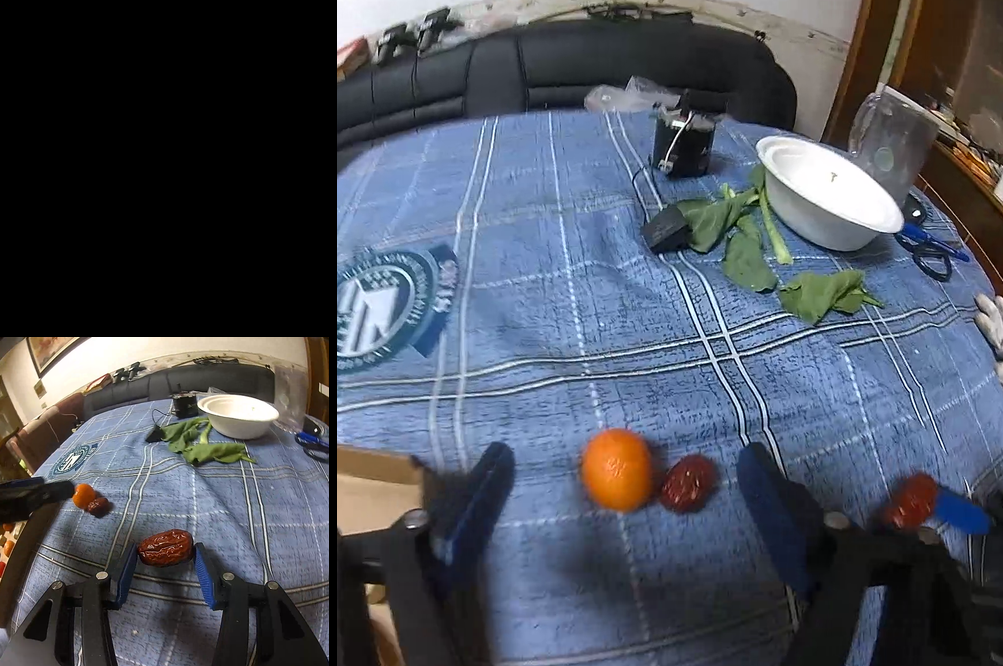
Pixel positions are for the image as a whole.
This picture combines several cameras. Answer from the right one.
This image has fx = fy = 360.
Give the 3D distance separating the black charger at (667, 228) and the orange tangerine at (617, 468). Roughly is fine. -> 0.16 m
Quick check: the black charger at (667, 228) wider than 0.07 m? Answer yes or no. -> no
Report the depth value at the black jar at (684, 142). Roughly is fine. -> 0.27 m
